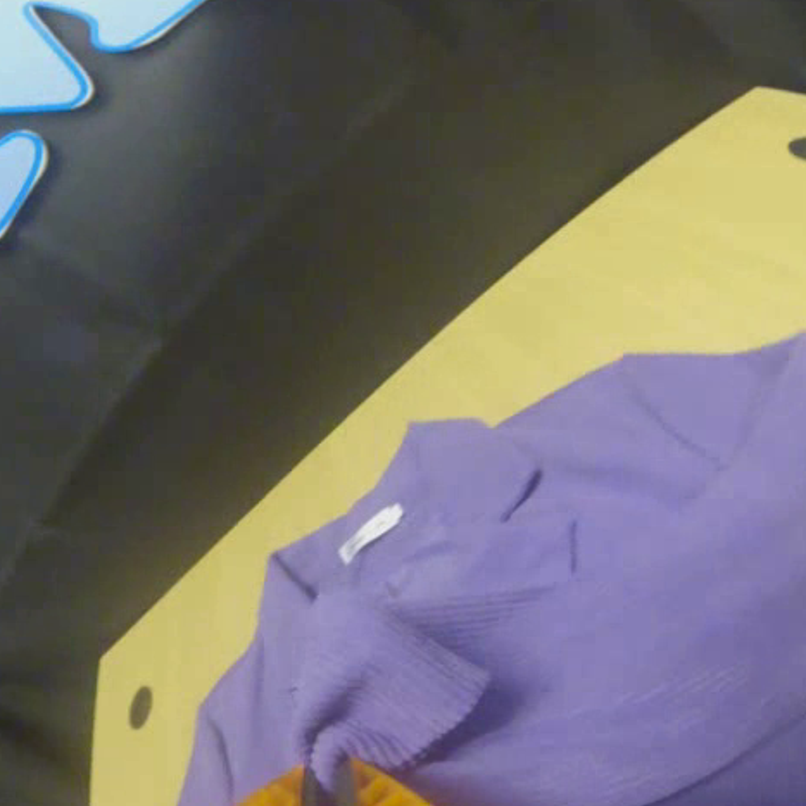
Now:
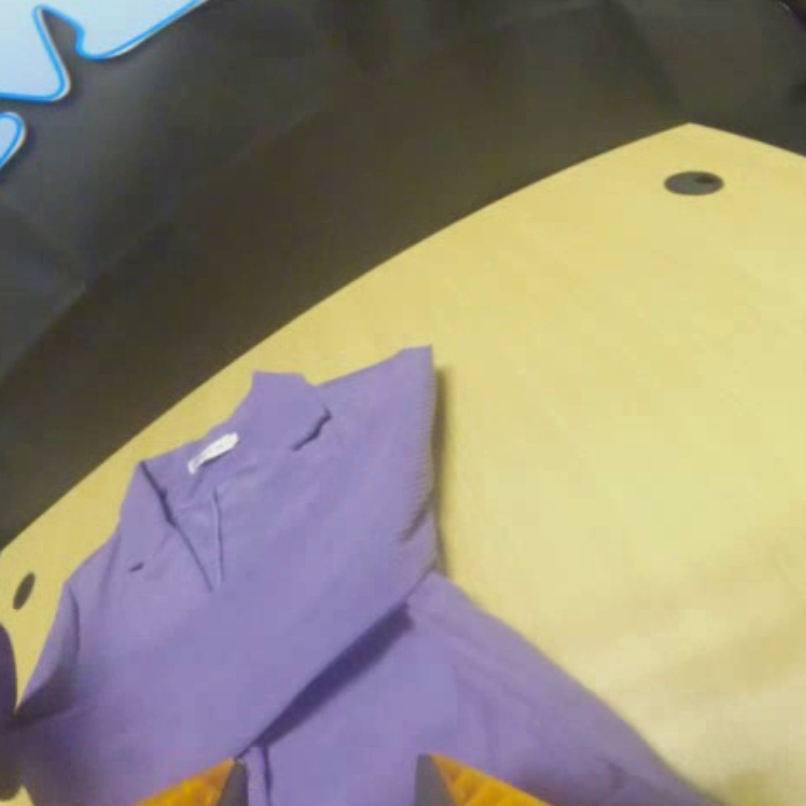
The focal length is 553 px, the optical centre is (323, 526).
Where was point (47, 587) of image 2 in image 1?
[172, 706]
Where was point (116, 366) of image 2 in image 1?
[211, 434]
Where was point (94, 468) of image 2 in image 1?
[196, 561]
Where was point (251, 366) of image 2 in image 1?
[392, 416]
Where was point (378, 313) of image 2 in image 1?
[535, 330]
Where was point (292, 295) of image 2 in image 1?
[413, 322]
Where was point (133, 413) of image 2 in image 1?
[235, 492]
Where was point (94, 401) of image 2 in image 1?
[189, 478]
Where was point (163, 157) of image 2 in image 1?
[228, 167]
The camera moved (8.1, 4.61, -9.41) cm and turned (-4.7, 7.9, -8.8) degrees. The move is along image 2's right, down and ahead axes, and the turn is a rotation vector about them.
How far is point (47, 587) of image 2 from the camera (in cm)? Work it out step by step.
In image 1: (172, 706)
Lens distortion: too large to triangulate
Depth by eye ≈ 60.4 cm
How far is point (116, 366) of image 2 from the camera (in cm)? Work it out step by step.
In image 1: (211, 434)
Lens distortion: too large to triangulate
Depth by eye ≈ 56.8 cm
